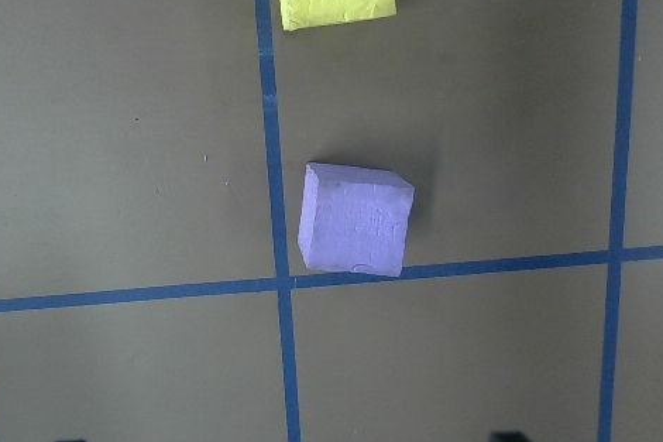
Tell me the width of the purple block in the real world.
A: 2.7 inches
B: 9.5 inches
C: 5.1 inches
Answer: A
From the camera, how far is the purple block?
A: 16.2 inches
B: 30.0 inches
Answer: A
